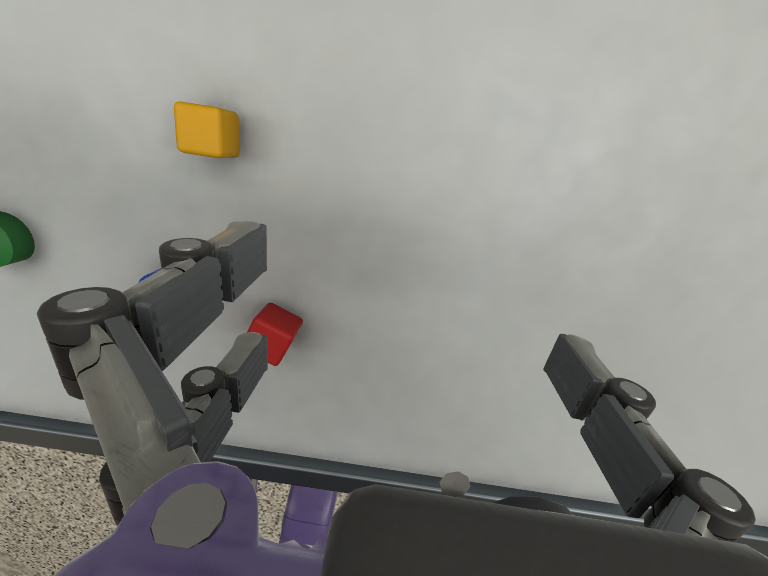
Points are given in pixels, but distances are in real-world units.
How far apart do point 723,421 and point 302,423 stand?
0.413 m

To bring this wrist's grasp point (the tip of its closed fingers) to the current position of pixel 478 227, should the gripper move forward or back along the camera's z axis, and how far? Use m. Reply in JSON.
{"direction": "forward", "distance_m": 0.119}

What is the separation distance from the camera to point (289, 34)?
23.2 cm

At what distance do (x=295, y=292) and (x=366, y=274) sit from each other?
0.066m

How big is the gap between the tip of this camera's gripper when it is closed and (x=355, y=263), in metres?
0.146

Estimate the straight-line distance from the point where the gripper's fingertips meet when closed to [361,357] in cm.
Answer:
17.9

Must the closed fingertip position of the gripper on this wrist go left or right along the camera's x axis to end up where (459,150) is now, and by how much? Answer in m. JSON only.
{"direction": "right", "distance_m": 0.045}

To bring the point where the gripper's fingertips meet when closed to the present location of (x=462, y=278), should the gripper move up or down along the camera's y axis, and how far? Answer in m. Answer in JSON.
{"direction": "up", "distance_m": 0.026}

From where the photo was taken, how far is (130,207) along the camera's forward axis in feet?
0.923

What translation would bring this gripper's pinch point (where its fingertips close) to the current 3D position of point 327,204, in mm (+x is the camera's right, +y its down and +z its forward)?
(-57, -84, 119)

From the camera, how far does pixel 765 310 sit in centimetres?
28.5

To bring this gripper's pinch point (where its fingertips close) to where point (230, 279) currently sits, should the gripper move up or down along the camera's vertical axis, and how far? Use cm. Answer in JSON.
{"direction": "up", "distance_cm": 2.0}

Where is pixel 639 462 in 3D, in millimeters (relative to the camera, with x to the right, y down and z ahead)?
(73, 50, 97)

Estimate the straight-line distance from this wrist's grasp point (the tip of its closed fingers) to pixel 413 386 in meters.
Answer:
0.196

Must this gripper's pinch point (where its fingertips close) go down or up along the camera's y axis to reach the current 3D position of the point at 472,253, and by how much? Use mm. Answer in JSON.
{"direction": "up", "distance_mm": 46}

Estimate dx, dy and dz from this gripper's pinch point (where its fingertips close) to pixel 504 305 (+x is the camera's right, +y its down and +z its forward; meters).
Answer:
(0.093, -0.002, 0.143)

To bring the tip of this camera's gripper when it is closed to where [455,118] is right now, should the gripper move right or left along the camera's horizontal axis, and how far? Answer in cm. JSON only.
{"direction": "right", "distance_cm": 4.0}

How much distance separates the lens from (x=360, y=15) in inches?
8.88

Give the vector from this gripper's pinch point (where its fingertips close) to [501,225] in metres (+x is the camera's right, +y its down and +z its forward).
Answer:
(0.082, -0.067, 0.118)

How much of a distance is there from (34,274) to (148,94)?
203 millimetres
